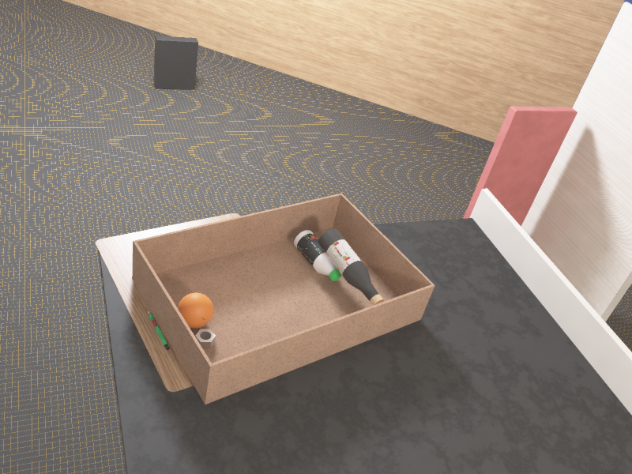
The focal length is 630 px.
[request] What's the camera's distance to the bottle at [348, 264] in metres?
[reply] 1.56 m
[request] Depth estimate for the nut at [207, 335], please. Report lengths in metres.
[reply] 1.42 m
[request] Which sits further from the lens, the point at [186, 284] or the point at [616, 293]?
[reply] The point at [616, 293]
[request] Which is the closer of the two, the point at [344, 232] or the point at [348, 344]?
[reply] The point at [348, 344]
